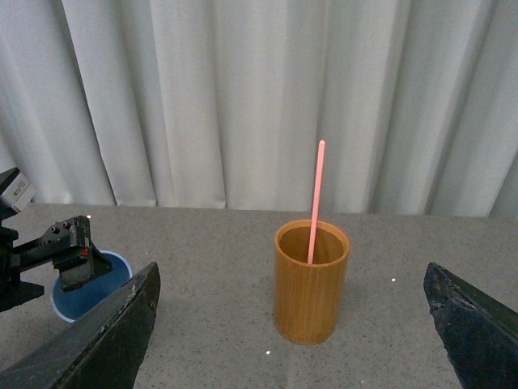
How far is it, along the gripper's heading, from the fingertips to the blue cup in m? 0.148
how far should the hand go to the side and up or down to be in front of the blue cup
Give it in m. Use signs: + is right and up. (-0.202, -0.191)
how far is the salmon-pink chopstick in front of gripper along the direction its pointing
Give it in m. 0.239
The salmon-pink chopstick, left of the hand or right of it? right
